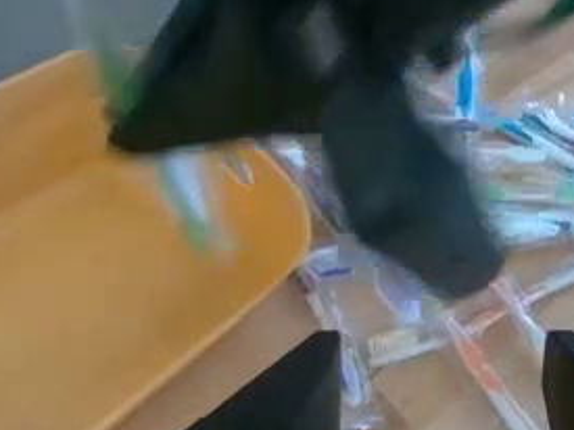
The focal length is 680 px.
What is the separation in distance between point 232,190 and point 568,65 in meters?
0.318

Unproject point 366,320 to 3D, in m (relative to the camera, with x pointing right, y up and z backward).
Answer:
(0.044, -0.058, -0.370)

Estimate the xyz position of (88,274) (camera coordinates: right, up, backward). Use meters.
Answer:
(-0.098, -0.030, -0.359)

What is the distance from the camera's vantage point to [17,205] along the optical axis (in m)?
0.368

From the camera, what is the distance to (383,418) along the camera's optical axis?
347 mm

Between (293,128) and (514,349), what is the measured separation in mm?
239

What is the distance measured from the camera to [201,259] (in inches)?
14.73

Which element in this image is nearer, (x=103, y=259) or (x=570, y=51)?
(x=103, y=259)

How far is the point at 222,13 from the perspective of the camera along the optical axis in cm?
19.0

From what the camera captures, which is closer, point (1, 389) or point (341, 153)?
point (341, 153)

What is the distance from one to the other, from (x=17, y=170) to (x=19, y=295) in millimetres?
61

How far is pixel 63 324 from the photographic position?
344mm

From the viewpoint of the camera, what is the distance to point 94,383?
33.3 cm

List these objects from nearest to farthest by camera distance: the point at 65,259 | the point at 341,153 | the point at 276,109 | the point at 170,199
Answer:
the point at 341,153, the point at 276,109, the point at 65,259, the point at 170,199

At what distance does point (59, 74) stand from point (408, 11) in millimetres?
211

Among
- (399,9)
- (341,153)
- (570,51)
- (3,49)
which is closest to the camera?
(341,153)

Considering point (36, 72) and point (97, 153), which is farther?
point (97, 153)

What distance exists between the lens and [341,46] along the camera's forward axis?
6.52 inches

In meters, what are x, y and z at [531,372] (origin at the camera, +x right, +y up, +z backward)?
(0.142, -0.092, -0.375)

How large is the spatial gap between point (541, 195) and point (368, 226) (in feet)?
1.145

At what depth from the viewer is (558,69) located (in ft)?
1.691

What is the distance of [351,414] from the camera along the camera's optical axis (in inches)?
13.59

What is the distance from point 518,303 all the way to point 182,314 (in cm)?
19.6
